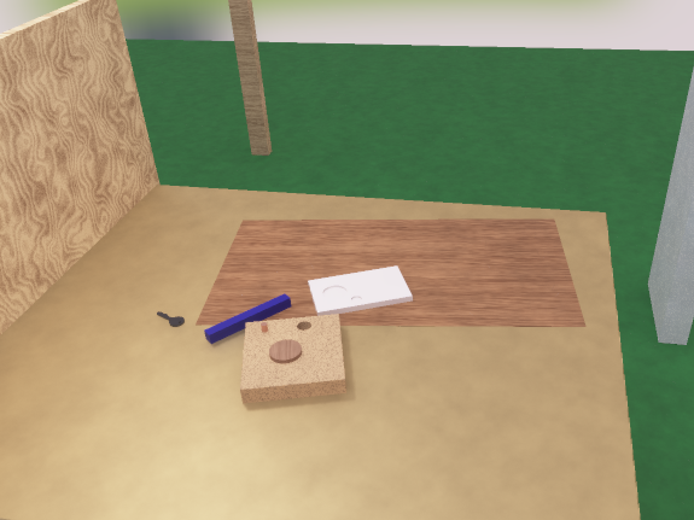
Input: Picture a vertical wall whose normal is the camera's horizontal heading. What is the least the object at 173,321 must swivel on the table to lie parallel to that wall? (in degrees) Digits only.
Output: 47
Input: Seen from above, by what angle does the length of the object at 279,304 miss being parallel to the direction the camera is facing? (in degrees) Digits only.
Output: 56
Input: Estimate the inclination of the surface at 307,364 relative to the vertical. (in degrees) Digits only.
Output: 90
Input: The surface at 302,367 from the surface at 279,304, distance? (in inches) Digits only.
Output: 7
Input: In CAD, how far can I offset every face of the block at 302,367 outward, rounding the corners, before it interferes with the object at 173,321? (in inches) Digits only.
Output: 4
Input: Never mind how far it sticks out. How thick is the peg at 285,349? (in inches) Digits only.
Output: 2
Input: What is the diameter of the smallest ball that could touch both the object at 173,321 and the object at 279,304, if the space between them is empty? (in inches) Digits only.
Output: 2
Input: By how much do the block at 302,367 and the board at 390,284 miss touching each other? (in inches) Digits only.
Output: 1
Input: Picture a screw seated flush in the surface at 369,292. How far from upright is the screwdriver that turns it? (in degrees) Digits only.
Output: 0
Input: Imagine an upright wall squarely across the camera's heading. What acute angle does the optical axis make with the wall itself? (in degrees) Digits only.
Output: 58
